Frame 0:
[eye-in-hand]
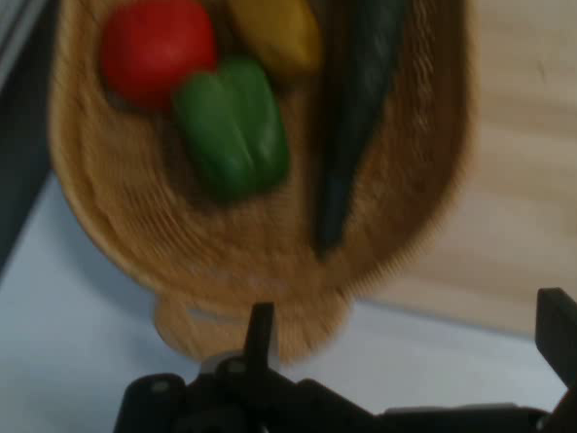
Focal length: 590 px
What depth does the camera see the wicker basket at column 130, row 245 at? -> The wicker basket at column 130, row 245 sits 15.0 in from the camera.
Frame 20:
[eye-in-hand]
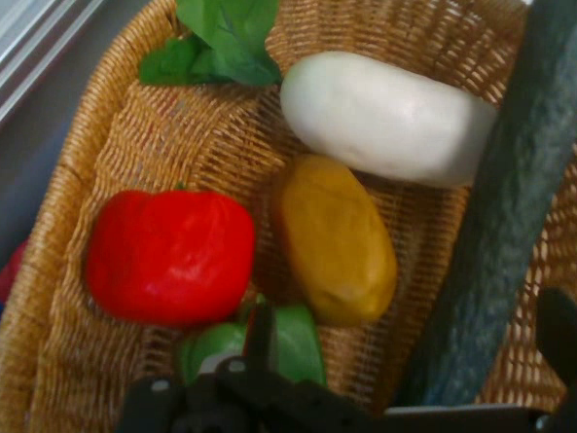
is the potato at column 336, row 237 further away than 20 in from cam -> No
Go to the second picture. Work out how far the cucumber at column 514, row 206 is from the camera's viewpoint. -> The camera is separated from the cucumber at column 514, row 206 by 10.5 in.
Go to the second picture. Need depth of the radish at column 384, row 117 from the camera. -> Seen from the camera, the radish at column 384, row 117 lies at a depth of 11.9 in.
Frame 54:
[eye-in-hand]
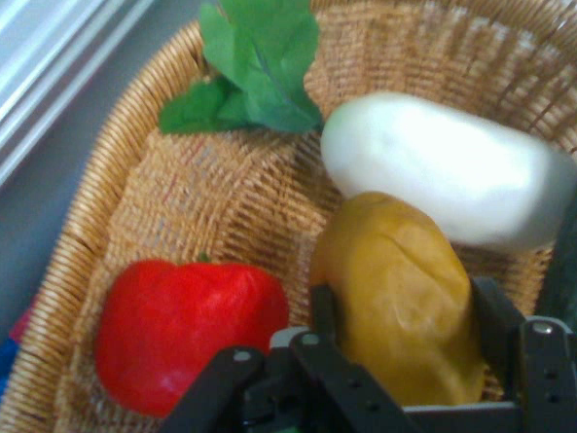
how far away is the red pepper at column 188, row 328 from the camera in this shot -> The z-distance from the camera to the red pepper at column 188, row 328 is 8.7 in.
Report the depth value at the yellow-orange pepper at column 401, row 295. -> The yellow-orange pepper at column 401, row 295 sits 6.6 in from the camera.
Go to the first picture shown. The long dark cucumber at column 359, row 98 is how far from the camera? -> The estimated depth of the long dark cucumber at column 359, row 98 from the camera is 14.7 in.
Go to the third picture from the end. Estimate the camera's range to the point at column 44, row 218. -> The depth of the point at column 44, row 218 is 16.7 in.
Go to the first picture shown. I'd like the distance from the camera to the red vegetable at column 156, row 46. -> The red vegetable at column 156, row 46 appears at a camera distance of 14.8 in.
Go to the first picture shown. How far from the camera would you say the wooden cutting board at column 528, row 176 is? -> Looking through the camera, the wooden cutting board at column 528, row 176 is about 16.1 in away.
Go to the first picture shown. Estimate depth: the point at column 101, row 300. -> The camera's distance to the point at column 101, row 300 comes out to 16.1 in.
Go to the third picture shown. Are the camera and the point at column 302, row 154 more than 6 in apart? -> Yes
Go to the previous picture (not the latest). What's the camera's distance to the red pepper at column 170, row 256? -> The estimated depth of the red pepper at column 170, row 256 from the camera is 10.2 in.
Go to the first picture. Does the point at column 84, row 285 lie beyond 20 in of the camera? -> No
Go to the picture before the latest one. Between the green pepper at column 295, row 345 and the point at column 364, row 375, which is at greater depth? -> Ranking the green pepper at column 295, row 345 and the point at column 364, row 375 by depth, the farther comes out as the point at column 364, row 375.
